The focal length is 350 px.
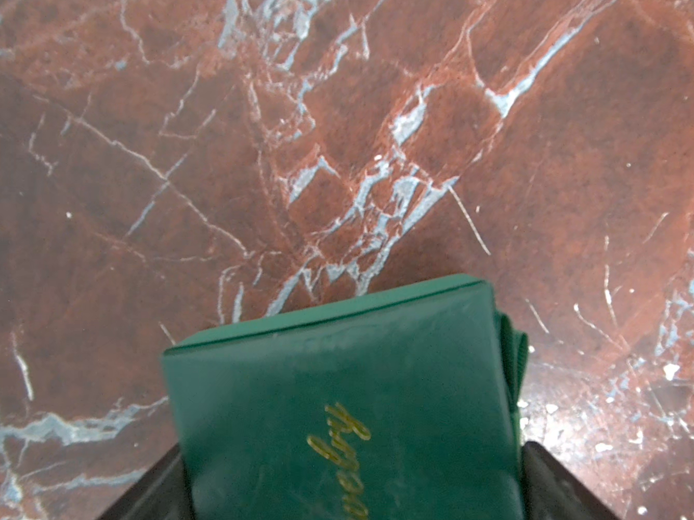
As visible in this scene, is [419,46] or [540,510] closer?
[540,510]

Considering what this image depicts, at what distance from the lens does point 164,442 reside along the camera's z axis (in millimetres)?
111

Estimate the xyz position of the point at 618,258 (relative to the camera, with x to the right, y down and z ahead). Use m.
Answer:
(0.082, 0.000, 0.101)

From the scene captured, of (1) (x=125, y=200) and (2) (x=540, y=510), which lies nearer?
(2) (x=540, y=510)

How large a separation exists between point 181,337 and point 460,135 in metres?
0.102

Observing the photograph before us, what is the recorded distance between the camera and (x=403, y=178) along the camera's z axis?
0.104 m

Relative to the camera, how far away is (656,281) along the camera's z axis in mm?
100

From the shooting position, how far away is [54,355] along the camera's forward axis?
112 mm

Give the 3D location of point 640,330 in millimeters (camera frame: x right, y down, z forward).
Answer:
(89, 20, 101)

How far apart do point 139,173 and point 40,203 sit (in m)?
0.032

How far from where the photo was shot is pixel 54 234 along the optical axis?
0.366ft

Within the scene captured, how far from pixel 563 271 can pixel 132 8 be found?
148 mm

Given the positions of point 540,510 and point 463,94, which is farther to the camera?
point 463,94

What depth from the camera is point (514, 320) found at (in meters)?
0.103

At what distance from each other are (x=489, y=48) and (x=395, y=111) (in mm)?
33

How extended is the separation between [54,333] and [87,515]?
0.054m

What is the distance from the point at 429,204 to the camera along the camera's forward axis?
104 millimetres

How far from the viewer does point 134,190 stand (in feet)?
0.360

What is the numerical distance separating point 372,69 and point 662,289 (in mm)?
106

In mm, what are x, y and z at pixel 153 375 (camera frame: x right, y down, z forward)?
(-59, 33, 110)

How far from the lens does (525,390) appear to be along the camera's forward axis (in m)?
0.103
